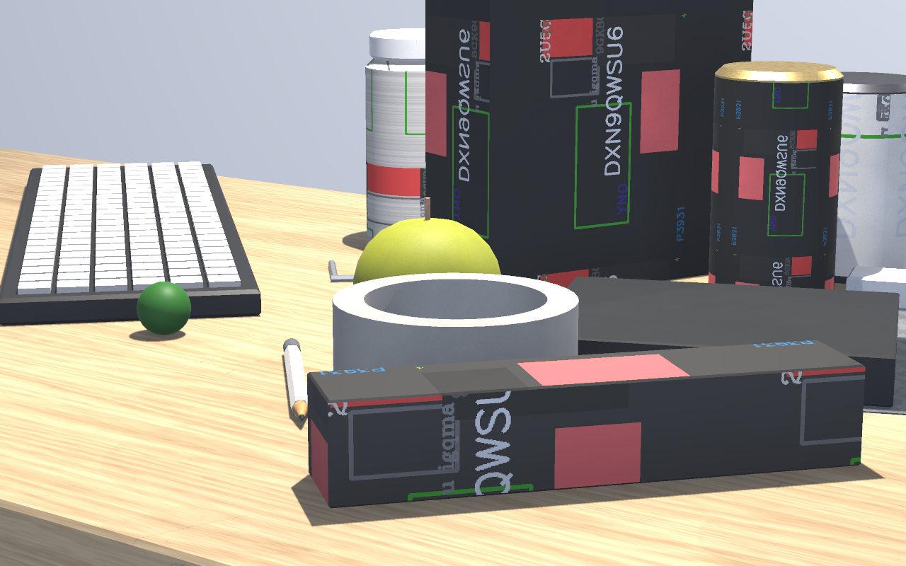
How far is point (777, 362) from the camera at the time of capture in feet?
2.338

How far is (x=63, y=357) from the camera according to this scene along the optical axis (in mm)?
876

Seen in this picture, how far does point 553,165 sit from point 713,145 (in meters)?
0.085

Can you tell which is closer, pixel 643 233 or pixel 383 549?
pixel 383 549

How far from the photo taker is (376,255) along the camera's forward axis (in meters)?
0.855

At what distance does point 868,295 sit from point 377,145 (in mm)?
322

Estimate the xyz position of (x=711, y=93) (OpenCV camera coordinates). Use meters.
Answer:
(0.142, -0.104, 1.035)

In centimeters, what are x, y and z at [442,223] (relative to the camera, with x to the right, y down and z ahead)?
(-0.5, -2.7, 86.4)

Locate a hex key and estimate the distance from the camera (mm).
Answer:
(335, 274), 1043 mm

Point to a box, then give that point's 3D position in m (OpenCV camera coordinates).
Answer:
(581, 421), at (0.047, 0.050, 0.685)

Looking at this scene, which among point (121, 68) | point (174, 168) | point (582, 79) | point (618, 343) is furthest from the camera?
point (121, 68)

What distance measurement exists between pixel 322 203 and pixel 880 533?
2.296ft

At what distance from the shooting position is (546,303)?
769 mm

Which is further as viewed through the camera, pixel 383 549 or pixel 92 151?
pixel 92 151

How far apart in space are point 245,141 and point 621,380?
3.347 meters

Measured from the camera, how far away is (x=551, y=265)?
1000 mm

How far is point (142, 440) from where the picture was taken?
74.9cm

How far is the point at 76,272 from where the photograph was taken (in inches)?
38.62

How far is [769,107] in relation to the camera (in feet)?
3.125
